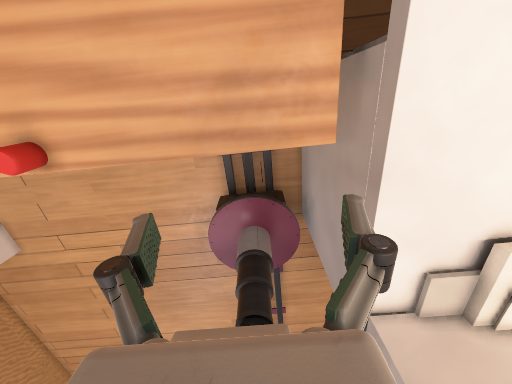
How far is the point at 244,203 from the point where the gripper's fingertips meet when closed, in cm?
82.4

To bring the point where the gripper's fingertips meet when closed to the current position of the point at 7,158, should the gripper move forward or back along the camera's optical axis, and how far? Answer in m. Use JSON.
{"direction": "forward", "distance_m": 0.153}

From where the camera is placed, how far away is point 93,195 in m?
1.240

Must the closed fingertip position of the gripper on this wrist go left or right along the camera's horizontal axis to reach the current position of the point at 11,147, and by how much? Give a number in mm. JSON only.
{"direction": "left", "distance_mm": 368}

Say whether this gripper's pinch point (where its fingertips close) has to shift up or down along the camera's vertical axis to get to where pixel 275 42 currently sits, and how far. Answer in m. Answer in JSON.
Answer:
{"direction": "up", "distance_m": 0.231}

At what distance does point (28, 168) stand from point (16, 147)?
0.034m

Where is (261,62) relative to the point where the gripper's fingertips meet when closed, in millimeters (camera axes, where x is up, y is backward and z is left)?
(209, -147, -14)

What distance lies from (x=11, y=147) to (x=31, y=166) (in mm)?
34

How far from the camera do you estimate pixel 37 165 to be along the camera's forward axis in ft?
1.138

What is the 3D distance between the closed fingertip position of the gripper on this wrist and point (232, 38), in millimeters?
272

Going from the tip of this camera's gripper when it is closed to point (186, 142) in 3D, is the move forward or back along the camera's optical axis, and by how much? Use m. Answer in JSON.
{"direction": "forward", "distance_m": 0.195}

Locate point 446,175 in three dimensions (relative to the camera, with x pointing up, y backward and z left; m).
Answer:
(0.032, -0.403, -0.369)

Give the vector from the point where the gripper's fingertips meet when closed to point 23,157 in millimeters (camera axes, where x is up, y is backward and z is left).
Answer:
(73, -165, 355)

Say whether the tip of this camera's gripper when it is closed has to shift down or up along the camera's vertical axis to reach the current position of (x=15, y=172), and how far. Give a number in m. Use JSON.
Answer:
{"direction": "up", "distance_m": 0.049}

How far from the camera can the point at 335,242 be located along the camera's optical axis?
718mm

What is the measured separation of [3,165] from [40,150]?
1.97 inches

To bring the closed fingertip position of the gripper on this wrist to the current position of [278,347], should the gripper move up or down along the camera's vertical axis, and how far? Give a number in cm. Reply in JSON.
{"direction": "down", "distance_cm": 1.9}

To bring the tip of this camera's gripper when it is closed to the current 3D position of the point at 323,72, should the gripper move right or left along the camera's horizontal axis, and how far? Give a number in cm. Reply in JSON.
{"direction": "right", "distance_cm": 10.7}

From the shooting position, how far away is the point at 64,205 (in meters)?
1.267

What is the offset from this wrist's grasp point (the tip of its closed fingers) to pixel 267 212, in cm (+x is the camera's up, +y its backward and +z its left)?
(-8.0, -84.3, -6.1)
